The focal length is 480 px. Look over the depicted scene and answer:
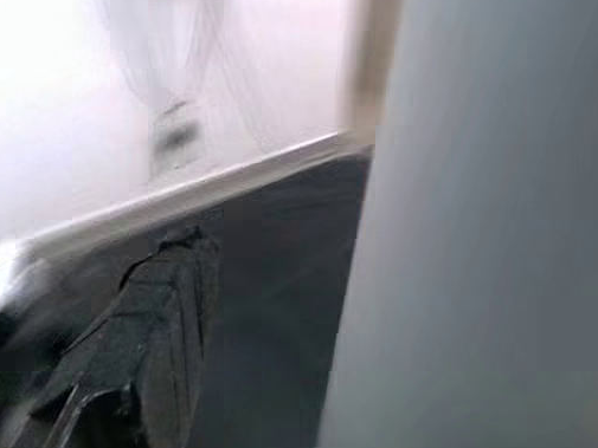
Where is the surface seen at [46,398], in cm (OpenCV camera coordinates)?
(-3.4, 2.4, 6.7)

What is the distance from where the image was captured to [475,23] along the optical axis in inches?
2.60

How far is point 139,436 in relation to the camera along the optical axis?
0.063 meters

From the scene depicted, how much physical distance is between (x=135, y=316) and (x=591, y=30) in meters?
0.074

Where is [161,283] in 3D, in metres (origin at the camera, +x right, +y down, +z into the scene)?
(-0.023, 0.010, 0.081)

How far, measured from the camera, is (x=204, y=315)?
9.2cm

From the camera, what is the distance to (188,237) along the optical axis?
0.101 metres

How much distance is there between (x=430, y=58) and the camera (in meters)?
0.072

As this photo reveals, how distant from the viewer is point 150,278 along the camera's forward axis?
0.276 ft

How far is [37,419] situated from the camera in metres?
0.065

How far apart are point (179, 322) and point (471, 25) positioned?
2.45 inches

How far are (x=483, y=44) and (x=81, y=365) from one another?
7.1 centimetres

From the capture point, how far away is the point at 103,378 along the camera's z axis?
0.210 feet

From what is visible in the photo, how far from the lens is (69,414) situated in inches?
2.42

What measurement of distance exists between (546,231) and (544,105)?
0.012 metres

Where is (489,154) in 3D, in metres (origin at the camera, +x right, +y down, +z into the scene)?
(0.019, -0.007, 0.047)
